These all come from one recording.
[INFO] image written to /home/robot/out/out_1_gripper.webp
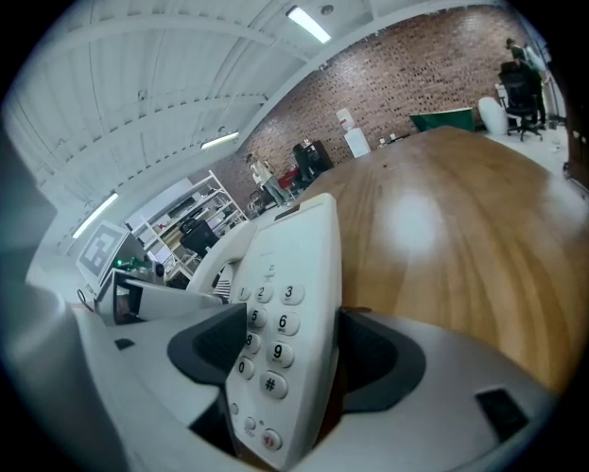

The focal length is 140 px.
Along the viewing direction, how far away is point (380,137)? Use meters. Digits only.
2.31

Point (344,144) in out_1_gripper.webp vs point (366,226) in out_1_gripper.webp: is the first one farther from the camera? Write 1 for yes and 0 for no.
1

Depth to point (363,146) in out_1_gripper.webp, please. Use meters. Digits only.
2.29

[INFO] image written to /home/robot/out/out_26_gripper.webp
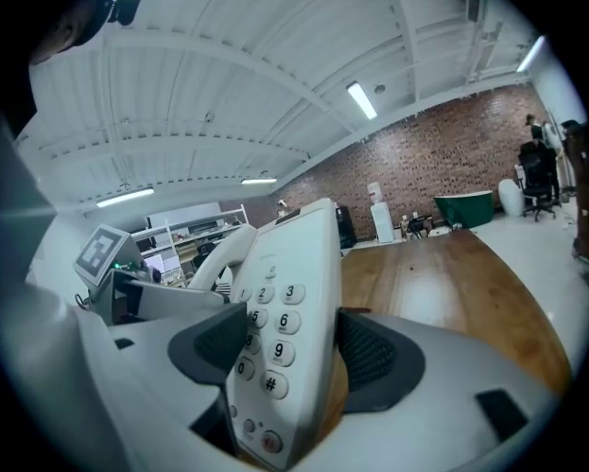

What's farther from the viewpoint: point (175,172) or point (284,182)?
point (284,182)

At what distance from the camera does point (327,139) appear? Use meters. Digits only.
3.25

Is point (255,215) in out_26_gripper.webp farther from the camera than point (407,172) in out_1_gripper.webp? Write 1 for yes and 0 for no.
1

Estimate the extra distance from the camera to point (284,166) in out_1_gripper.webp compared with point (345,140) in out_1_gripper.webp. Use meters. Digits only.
1.22

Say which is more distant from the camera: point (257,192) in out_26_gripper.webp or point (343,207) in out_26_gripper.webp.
point (257,192) in out_26_gripper.webp

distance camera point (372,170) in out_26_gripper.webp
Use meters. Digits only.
2.87

